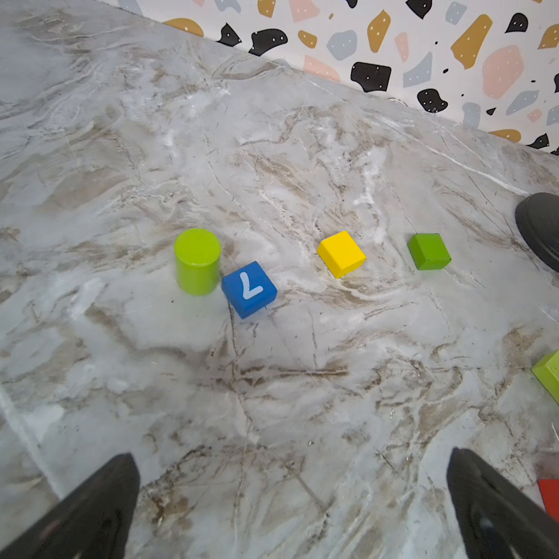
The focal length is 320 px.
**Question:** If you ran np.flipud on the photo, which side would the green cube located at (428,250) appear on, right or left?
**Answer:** right

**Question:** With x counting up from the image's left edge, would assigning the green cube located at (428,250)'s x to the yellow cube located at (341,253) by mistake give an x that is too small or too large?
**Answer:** too large

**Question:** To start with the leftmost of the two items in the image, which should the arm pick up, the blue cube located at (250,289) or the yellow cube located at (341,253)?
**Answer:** the blue cube

